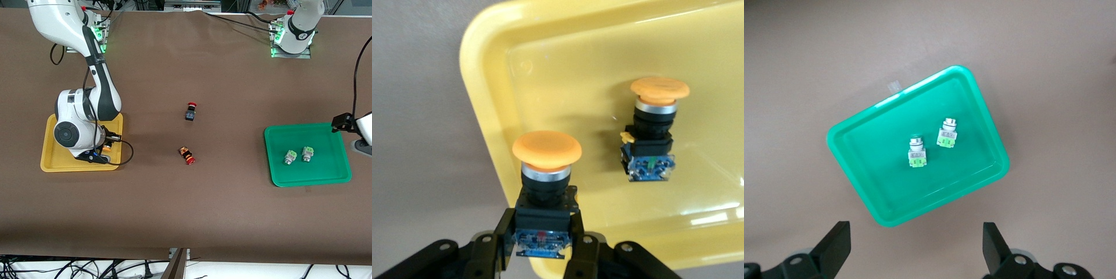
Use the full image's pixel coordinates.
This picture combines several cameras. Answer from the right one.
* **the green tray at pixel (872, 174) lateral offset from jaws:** left 5 inches
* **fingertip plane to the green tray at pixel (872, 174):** 14 inches
